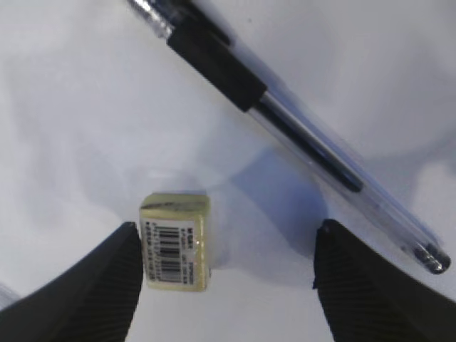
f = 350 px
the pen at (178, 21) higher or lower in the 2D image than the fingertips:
higher
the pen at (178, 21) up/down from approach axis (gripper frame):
67 millimeters up
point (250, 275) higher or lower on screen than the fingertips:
lower
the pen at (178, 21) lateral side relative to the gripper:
left
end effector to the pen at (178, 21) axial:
6 millimeters
